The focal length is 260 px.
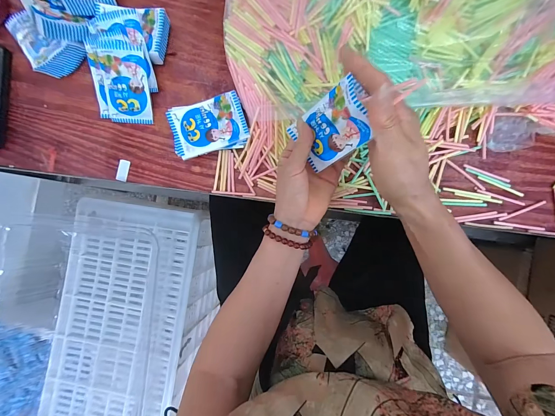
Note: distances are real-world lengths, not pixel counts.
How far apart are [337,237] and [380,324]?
0.576m

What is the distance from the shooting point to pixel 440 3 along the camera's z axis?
30.8cm

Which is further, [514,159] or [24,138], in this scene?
[24,138]

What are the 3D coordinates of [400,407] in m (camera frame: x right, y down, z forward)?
(0.106, 0.171, 0.227)

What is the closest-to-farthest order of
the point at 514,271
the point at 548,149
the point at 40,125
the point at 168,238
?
the point at 548,149 → the point at 40,125 → the point at 168,238 → the point at 514,271

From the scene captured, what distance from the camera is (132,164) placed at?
0.409m

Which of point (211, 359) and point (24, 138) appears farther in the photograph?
point (24, 138)

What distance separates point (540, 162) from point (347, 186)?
0.859ft

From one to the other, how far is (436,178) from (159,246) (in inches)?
22.09

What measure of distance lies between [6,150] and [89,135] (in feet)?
0.475

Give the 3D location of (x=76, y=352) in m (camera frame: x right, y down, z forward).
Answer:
(-0.498, 0.358, 0.655)

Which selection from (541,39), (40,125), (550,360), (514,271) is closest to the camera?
(550,360)

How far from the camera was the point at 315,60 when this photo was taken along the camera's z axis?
344 mm

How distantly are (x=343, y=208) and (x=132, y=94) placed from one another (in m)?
0.351

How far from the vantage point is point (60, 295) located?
636 millimetres

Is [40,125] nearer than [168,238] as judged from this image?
Yes

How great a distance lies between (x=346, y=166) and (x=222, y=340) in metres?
0.277

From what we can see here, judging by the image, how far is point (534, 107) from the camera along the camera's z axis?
336mm

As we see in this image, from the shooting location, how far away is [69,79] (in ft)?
1.356

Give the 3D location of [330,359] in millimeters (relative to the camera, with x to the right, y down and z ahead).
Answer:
(71, 200, 351)

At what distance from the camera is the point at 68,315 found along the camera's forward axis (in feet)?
2.089

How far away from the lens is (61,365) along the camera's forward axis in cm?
62.9

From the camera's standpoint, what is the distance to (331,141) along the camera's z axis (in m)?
0.287
